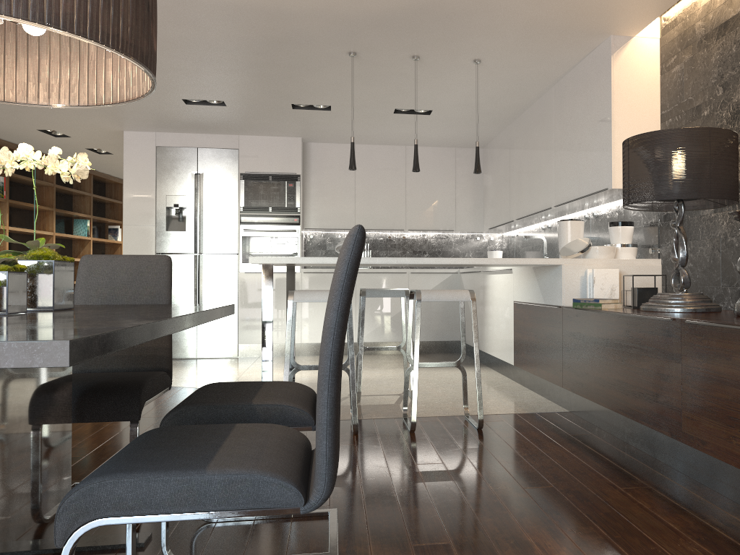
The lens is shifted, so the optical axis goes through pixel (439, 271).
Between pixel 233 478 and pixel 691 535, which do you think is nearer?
pixel 233 478

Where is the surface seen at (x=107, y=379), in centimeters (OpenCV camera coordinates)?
(-122, 40, 234)

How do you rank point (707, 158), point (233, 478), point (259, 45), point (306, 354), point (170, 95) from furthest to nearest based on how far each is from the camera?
point (306, 354)
point (170, 95)
point (259, 45)
point (707, 158)
point (233, 478)

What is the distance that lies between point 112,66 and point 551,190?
4161 mm

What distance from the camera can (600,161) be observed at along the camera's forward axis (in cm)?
442

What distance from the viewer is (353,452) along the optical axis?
316 centimetres

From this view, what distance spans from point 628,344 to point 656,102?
6.30 feet

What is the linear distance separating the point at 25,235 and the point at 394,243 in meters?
4.79

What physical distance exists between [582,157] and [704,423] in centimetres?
263

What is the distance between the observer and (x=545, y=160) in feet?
18.3

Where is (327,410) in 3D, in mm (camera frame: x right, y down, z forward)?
(-221, 275, 1250)

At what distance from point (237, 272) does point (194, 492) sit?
20.4 ft

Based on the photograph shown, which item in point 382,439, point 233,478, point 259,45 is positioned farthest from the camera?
point 259,45

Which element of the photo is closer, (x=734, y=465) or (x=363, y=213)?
(x=734, y=465)

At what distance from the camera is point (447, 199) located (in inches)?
307

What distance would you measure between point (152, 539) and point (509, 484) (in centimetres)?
136

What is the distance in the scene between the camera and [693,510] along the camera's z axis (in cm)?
235

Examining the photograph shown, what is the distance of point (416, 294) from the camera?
3597 millimetres

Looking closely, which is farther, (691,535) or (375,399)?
(375,399)

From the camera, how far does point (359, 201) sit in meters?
7.61

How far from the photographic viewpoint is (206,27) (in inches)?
163

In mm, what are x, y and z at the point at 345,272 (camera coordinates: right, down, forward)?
(-188, 2, 1270)

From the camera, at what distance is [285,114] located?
627cm
